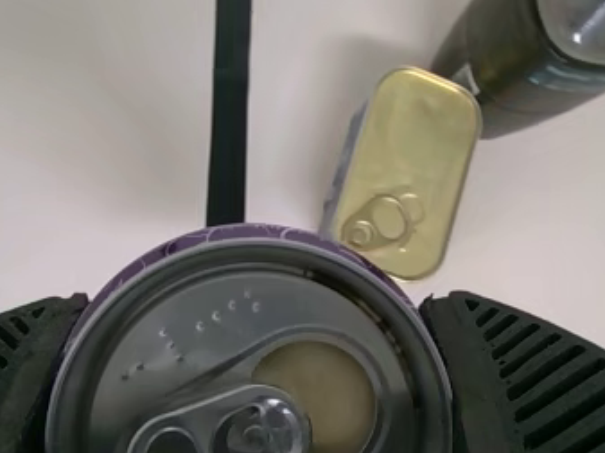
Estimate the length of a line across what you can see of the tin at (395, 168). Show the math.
Actual size ≈ 5.9 cm
Edge pixels: (343, 153), (462, 189)
Size in pixels = sqrt((462 - 343)^2 + (189 - 153)^2) = 124 px
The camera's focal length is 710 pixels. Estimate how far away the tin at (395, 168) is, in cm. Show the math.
Distance from the camera = focal length * actual size / size in pixels = 710 * 5.9 / 124 = 33.8 cm
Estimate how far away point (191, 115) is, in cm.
36.0
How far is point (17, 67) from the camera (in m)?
0.344
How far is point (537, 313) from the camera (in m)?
0.391
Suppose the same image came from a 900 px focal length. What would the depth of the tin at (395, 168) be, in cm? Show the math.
Distance from the camera = focal length * actual size / size in pixels = 900 * 5.9 / 124 = 42.8 cm
